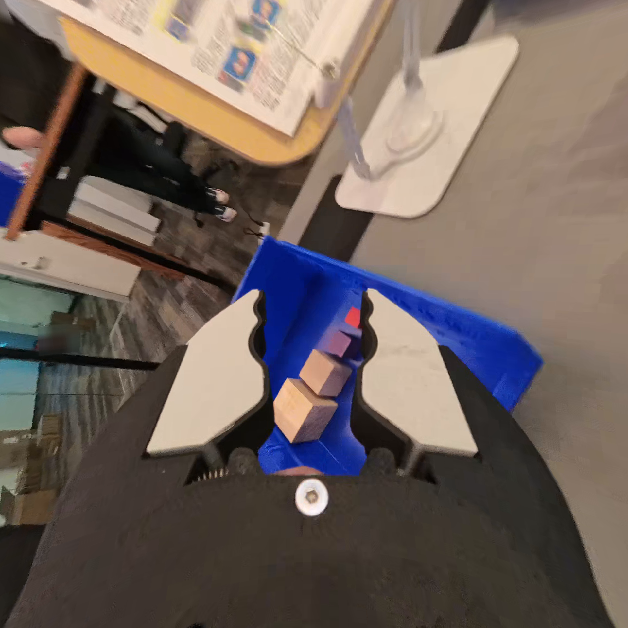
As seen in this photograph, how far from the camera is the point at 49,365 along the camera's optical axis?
4.744 metres

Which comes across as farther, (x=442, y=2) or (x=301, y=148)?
(x=442, y=2)

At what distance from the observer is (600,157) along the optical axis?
0.225m

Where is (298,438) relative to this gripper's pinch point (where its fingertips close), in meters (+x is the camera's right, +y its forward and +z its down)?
(-0.017, 0.149, 0.148)

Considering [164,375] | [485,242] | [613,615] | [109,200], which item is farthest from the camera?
[109,200]

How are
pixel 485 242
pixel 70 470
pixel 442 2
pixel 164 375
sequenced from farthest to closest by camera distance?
pixel 70 470, pixel 442 2, pixel 485 242, pixel 164 375

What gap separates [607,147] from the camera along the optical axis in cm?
22.3

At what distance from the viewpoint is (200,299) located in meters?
2.185

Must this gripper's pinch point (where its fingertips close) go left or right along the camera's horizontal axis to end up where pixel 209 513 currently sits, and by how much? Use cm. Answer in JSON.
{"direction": "left", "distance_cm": 1.8}

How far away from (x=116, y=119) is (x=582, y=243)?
7.392ft

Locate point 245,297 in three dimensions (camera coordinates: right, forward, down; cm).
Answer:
(-3.0, 11.7, -0.7)

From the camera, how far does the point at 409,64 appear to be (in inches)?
13.30

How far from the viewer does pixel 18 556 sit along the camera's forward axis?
2.087 ft

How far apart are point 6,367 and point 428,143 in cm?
632.9

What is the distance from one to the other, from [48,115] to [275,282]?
1451 millimetres

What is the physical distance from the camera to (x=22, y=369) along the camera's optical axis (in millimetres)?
4296

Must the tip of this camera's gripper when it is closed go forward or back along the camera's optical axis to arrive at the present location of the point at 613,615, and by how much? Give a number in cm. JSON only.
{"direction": "forward", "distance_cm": 2.2}

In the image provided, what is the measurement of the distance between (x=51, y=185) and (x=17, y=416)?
5229mm

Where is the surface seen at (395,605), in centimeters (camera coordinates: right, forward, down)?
(1.2, 3.8, 4.2)

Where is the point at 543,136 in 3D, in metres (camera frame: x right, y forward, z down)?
(0.223, 0.256, -0.172)

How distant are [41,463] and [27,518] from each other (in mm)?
1210

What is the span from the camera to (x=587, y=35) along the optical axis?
0.254 metres

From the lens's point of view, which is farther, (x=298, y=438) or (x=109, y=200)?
(x=109, y=200)

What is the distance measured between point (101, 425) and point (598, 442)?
12.797ft

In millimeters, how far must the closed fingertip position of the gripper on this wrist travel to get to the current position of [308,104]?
181

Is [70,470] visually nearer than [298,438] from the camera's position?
No

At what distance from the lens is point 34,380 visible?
440.1 cm
